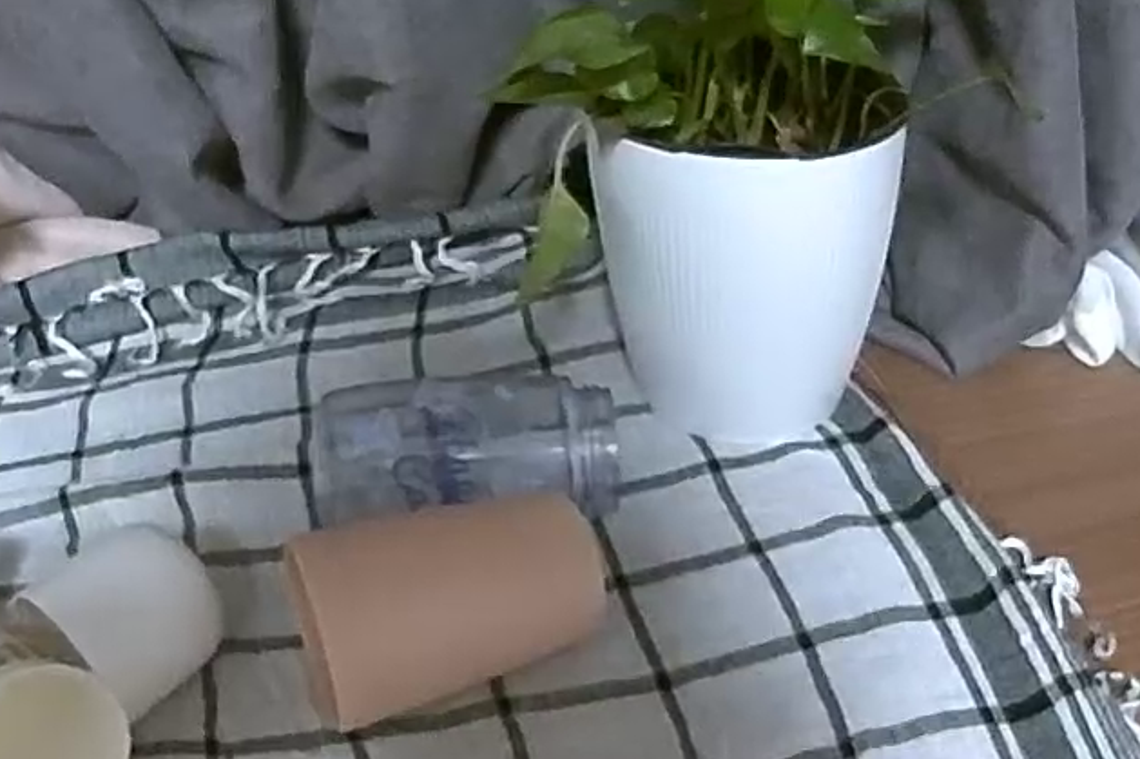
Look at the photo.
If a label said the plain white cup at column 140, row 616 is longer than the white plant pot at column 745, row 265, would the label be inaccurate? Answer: yes
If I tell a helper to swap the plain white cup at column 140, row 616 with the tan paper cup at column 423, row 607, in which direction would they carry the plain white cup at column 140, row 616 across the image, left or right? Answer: right
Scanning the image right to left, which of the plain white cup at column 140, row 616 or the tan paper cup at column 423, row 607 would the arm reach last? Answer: the plain white cup
